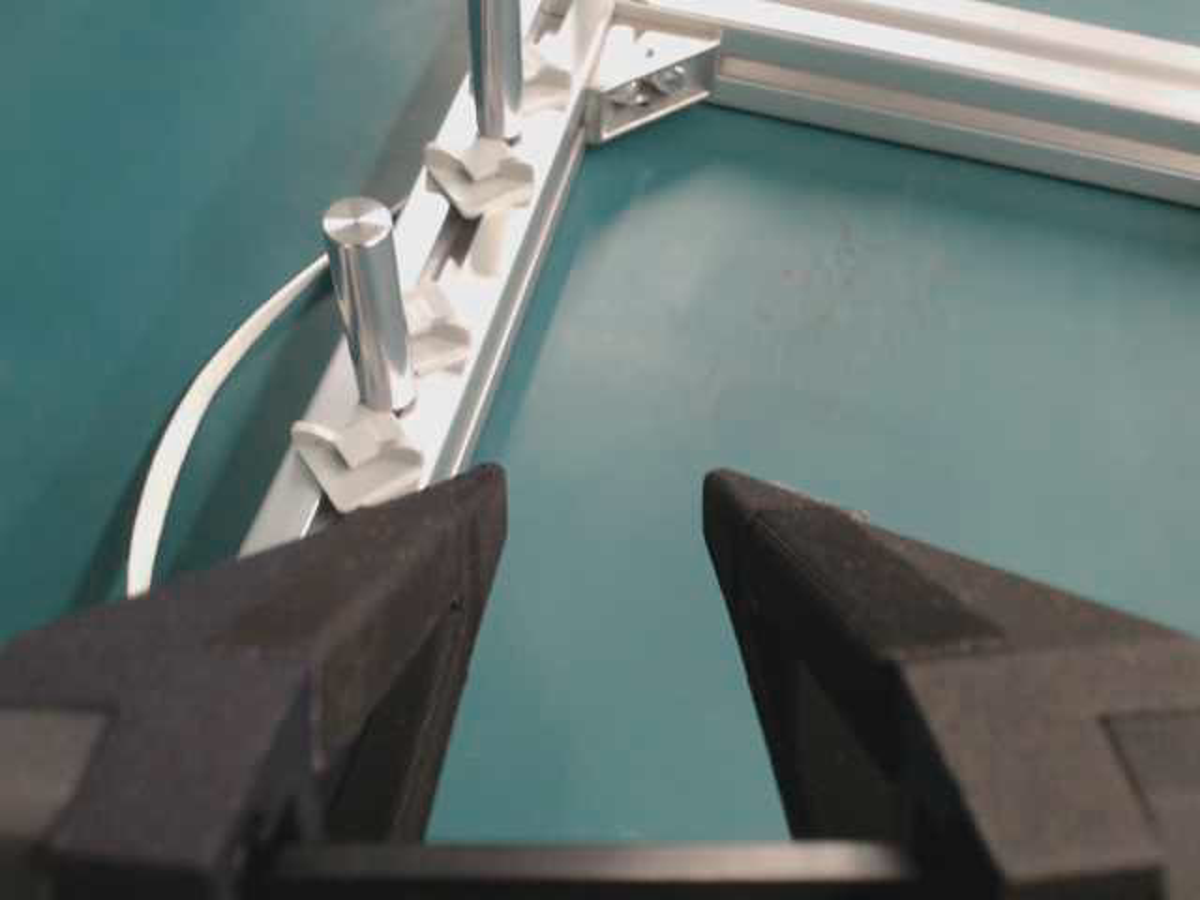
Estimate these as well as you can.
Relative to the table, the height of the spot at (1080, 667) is 17.7 centimeters.
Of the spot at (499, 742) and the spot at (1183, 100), the spot at (499, 742) is lower.
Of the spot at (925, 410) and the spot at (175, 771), the spot at (175, 771) is higher.
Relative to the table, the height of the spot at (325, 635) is 17.0 centimeters.
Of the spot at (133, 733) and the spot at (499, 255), the spot at (133, 733) is higher.
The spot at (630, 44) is 2.3 centimeters above the table.
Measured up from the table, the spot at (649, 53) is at 2.3 centimeters.
